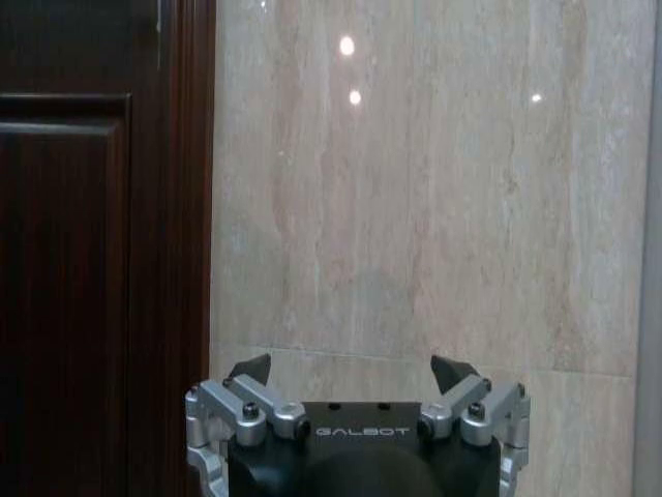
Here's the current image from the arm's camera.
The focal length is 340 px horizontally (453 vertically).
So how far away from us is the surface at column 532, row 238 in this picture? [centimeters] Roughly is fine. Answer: 38 cm
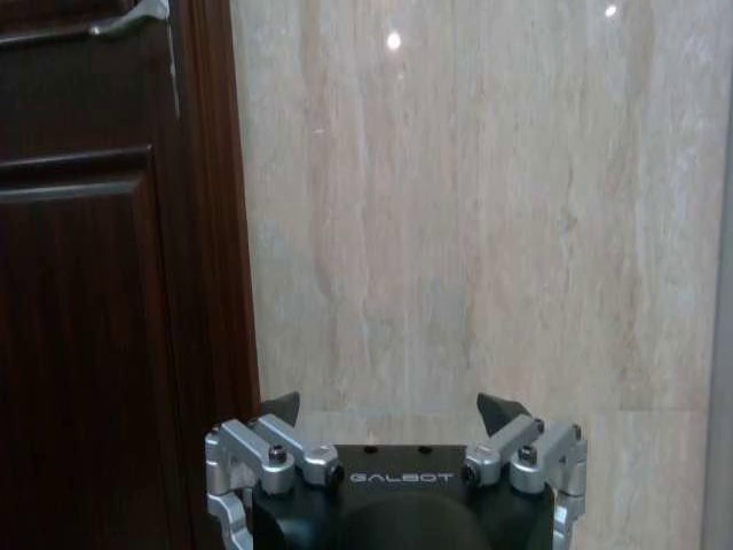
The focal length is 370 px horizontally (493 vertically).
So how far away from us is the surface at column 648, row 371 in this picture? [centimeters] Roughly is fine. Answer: 39 cm
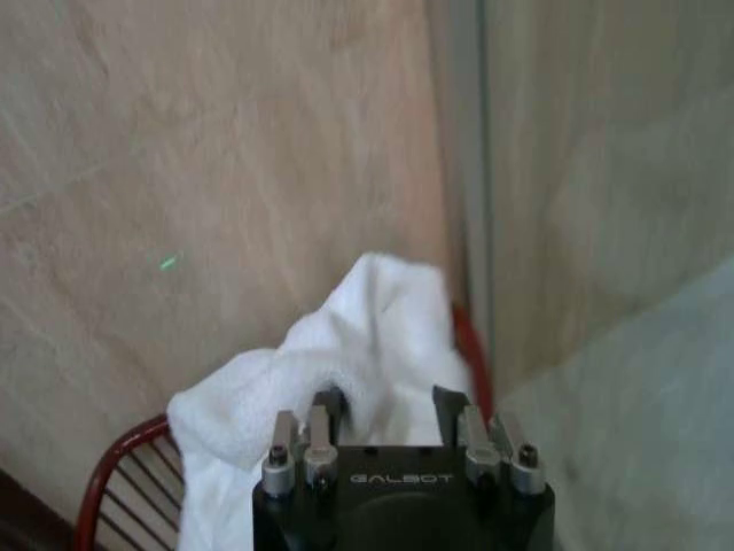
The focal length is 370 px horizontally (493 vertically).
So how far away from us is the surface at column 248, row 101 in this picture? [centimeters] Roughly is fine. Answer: 28 cm
